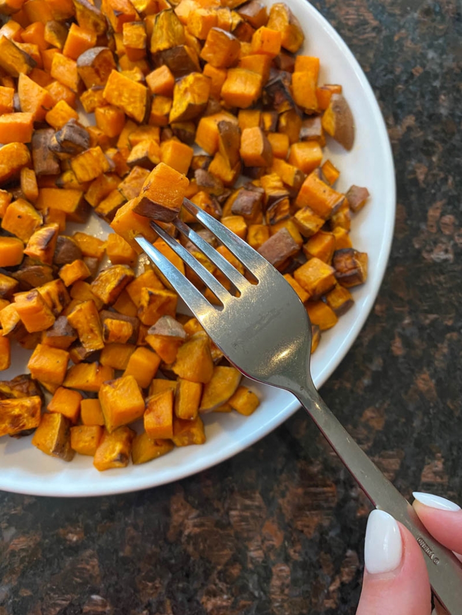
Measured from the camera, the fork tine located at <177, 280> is 205 mm away.
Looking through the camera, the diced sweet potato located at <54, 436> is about 221 mm away.
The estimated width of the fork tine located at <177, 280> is 5 mm.
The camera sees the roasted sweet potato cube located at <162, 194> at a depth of 203 mm.
